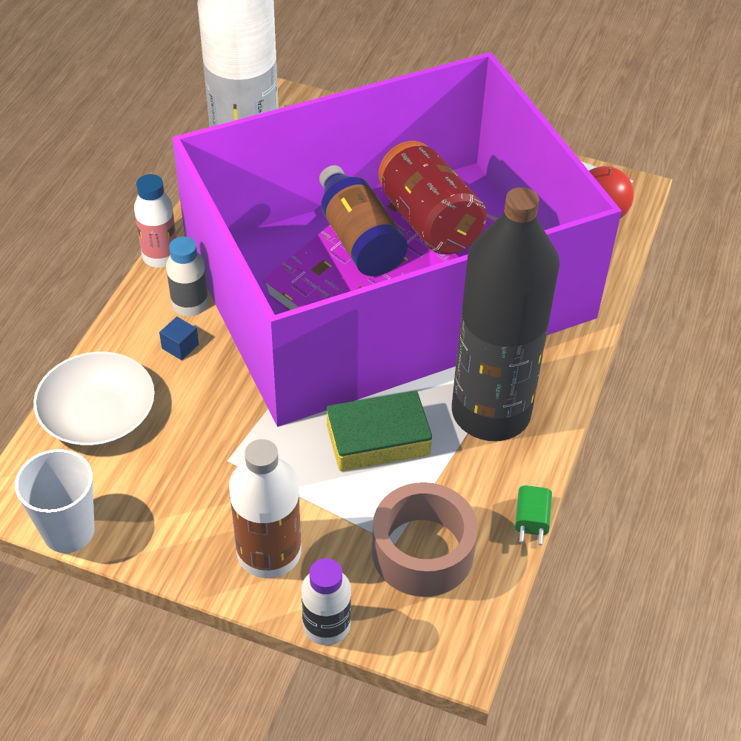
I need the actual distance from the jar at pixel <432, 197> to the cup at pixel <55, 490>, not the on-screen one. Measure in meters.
0.50

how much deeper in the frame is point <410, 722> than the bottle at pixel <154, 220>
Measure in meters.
0.70

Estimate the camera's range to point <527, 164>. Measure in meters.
1.54

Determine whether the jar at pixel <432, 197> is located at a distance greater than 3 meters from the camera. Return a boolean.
false

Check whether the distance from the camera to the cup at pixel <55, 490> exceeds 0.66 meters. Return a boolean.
true

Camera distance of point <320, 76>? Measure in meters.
3.30

